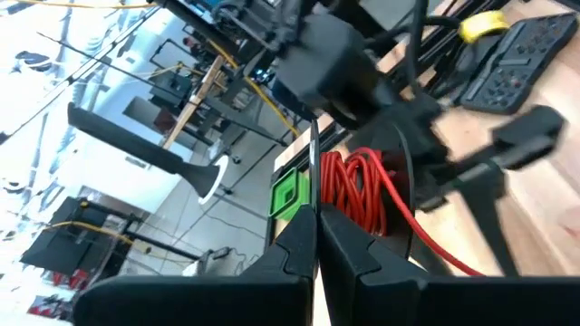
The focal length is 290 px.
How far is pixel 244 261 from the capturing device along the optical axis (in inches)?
108.82

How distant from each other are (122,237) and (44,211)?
10.704ft

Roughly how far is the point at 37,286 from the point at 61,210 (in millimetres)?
2620

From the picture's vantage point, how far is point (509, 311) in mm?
36

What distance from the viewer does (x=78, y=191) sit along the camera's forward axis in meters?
5.132

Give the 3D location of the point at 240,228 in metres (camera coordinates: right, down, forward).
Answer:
(-0.570, 0.689, 3.232)

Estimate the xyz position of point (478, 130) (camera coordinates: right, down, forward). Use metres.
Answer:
(0.293, -0.055, 0.458)

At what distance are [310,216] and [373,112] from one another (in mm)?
173

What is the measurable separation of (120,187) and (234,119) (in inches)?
145.06

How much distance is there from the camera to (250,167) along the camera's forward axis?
3.981 m

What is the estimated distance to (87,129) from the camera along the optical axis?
183.6cm

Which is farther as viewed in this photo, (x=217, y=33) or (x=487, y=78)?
(x=217, y=33)

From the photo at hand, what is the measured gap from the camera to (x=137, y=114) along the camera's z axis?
4385 mm

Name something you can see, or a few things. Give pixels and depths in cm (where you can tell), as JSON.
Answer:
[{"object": "red coils", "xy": [357, 189], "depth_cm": 12.5}, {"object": "red strand", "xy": [426, 240]}]

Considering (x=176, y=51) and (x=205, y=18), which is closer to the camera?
(x=205, y=18)

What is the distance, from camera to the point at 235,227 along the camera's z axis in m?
3.369

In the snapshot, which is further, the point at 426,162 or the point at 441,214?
the point at 441,214

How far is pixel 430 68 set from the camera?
631mm
